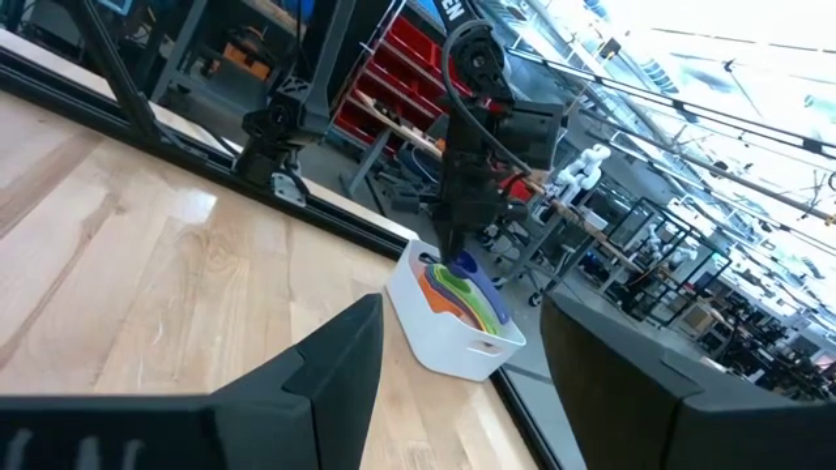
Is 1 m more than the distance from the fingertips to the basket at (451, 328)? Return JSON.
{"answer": true}

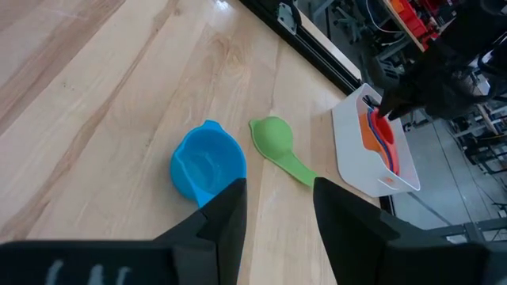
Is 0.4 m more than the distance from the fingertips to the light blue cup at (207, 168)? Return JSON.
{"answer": true}

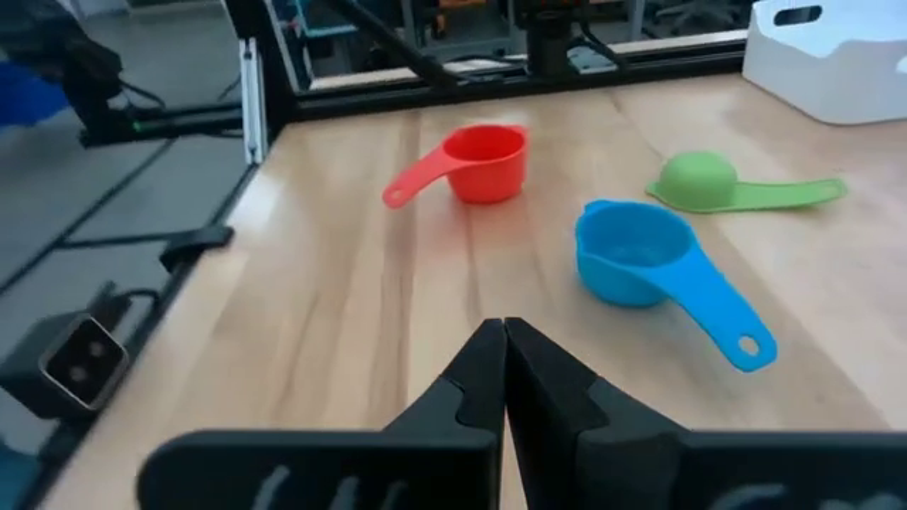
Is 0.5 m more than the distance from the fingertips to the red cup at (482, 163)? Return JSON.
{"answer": true}

